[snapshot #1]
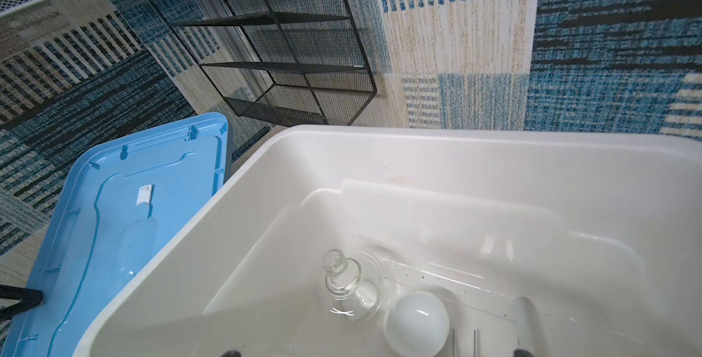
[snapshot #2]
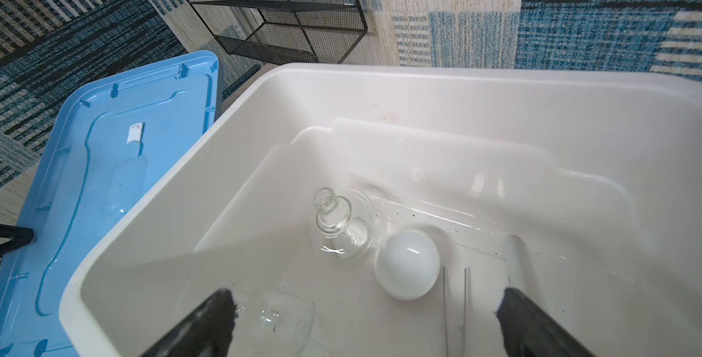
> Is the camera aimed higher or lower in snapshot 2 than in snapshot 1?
lower
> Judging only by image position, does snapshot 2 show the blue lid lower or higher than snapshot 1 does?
higher
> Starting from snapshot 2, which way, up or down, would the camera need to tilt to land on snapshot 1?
up
